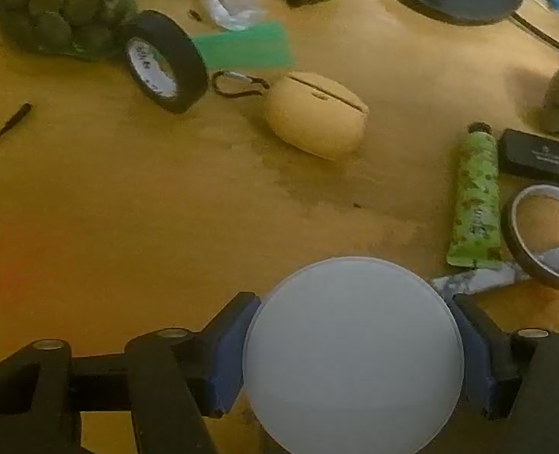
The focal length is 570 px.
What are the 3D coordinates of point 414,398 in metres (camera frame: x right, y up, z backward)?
(0.028, -0.037, -0.114)

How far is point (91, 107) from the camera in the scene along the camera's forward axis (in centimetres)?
36.6

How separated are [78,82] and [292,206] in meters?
0.175

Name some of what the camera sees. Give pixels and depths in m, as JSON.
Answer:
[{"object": "frosted white round disc", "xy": [352, 359], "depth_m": 0.117}]

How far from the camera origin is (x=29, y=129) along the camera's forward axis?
1.162 ft

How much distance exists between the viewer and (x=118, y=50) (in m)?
0.380

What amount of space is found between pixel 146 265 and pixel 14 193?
3.98 inches

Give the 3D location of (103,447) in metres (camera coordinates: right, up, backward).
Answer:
(-0.095, -0.116, -0.272)

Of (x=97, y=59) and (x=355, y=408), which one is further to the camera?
(x=97, y=59)

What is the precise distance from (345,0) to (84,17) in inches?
8.17

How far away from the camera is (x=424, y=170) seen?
36.8cm

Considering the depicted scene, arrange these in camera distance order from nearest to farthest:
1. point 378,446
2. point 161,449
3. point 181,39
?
point 161,449
point 378,446
point 181,39

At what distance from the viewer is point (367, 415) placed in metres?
0.114

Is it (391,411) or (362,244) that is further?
(362,244)

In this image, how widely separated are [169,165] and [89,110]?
0.073m

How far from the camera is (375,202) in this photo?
0.354 m

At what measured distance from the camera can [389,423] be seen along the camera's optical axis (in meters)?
0.114

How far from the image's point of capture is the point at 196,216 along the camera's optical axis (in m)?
0.340
